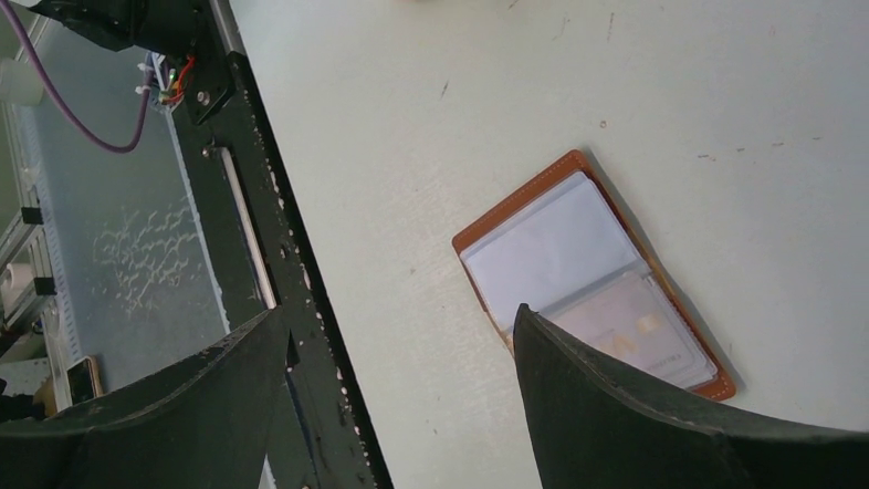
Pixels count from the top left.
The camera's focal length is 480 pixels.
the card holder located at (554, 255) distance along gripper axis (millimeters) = 103
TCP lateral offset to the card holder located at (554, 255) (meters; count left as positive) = -0.09
